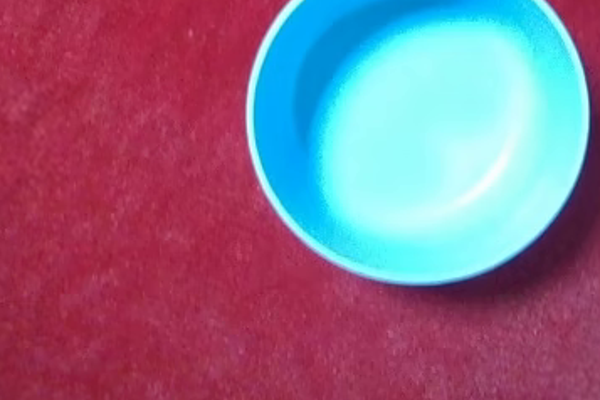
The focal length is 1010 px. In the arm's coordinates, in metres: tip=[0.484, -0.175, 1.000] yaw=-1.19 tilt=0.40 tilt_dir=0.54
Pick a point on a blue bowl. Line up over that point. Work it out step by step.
Blue bowl: pixel (419, 101)
Spot straight below the gripper: (335, 139)
Offset right in the picture ~ 0.033 m
Offset up in the picture ~ 0.015 m
Picture right, in the arm's axes = (cos(yaw), sin(yaw)) = (cos(-1.19), sin(-1.19)) = (0.372, -0.928)
Picture up, in the arm's axes = (-sin(yaw), cos(yaw)) = (0.928, 0.372)
Move = offset right * picture right + offset up * picture up = 0.033 * (0.372, -0.928) + 0.015 * (0.928, 0.372) = (0.026, -0.025) m
Goal = tip + move = (0.484, -0.175) + (0.026, -0.025) = (0.510, -0.200) m
Length of the move = sqrt(0.026**2 + (-0.025)**2) = 0.036 m
Already lined up (within 0.02 m)? 0.036 >= 0.02, so no
